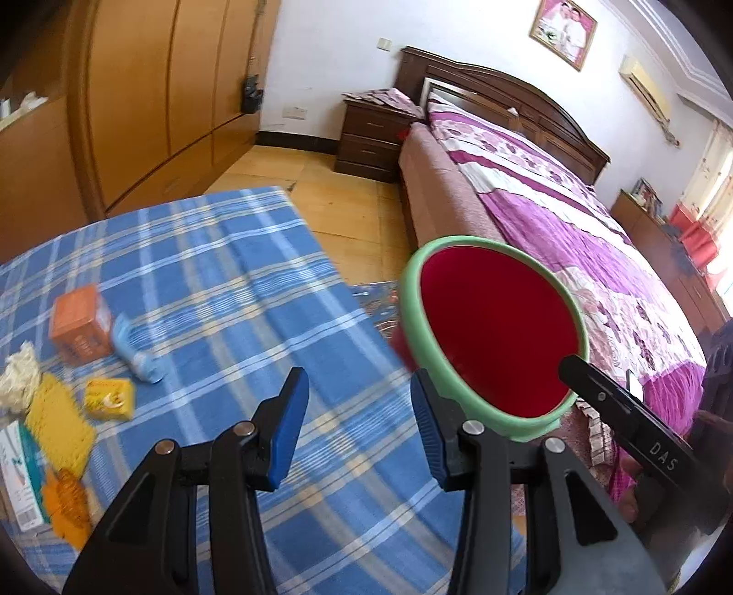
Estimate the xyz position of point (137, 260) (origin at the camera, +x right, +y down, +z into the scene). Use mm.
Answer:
(-242, -46, 228)

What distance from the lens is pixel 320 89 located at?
61.03 inches

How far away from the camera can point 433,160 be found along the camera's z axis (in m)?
1.08

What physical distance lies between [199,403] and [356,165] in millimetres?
1807

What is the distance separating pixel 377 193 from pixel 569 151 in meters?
1.78

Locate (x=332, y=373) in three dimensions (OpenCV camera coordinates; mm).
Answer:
(-23, 53, 208)

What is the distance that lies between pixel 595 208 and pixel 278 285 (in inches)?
86.82

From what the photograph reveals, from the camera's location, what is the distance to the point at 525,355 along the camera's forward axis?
358 millimetres

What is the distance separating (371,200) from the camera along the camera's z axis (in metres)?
1.57

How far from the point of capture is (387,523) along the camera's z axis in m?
0.14

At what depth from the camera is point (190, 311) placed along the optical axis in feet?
0.69

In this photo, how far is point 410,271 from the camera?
26.5 centimetres

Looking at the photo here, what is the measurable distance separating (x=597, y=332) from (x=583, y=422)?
0.581 ft

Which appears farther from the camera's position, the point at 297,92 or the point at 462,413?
the point at 297,92

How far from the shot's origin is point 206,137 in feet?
3.40

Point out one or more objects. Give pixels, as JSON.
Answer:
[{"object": "small yellow packet", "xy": [110, 399]}, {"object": "orange carton", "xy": [80, 318]}]

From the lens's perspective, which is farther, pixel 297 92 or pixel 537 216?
pixel 297 92

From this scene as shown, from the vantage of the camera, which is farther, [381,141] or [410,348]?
[381,141]
